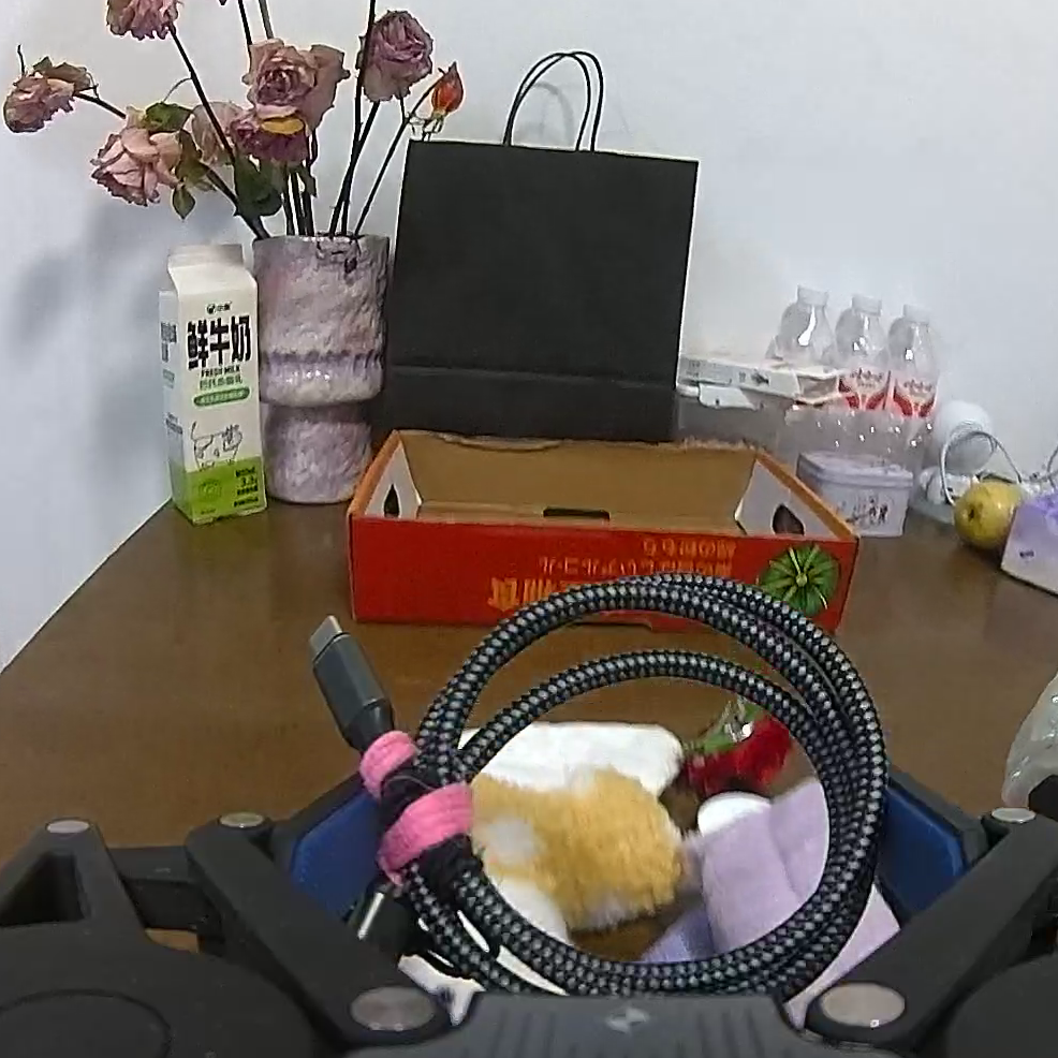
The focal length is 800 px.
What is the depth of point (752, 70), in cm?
68.9
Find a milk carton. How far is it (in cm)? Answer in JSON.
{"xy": [207, 306], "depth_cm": 56.0}
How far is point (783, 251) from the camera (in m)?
0.77
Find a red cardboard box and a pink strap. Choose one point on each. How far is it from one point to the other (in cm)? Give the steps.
Red cardboard box: pixel (458, 528), depth ≈ 47.0 cm
Pink strap: pixel (440, 813), depth ≈ 12.2 cm
Gap across the image ≈ 9.8 cm
Depth gap = 47.0 - 12.2 = 34.8 cm
Distance = sqrt(gap across the image^2 + depth gap^2) = sqrt(9.8^2 + 34.8^2) = 36.2 cm
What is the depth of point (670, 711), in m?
0.44
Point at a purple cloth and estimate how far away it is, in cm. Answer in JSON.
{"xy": [762, 867], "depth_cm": 24.4}
